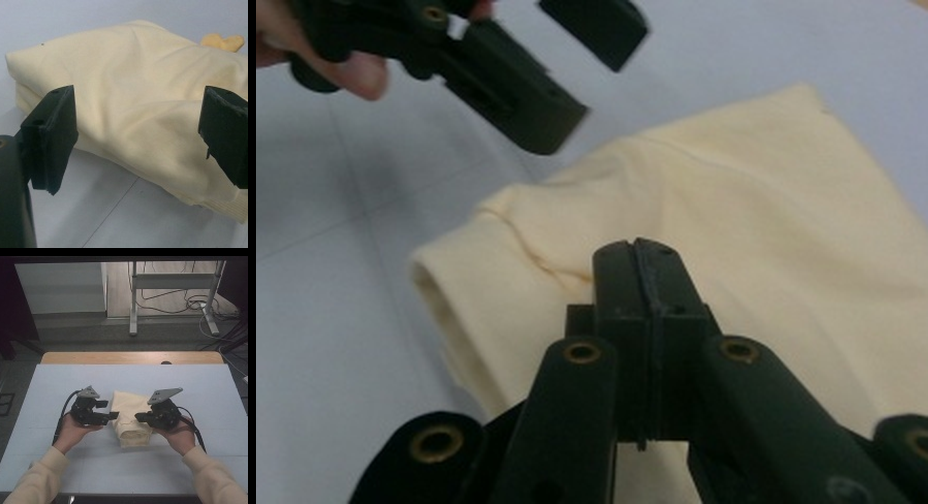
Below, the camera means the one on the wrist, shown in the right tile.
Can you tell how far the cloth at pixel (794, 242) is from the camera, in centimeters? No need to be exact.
17
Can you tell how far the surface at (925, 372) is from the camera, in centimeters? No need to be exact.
16
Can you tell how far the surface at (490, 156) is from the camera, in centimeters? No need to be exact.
27
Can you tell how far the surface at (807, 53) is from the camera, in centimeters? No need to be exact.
30
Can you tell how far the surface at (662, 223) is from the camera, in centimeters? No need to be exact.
17
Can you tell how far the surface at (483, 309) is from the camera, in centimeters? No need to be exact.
13
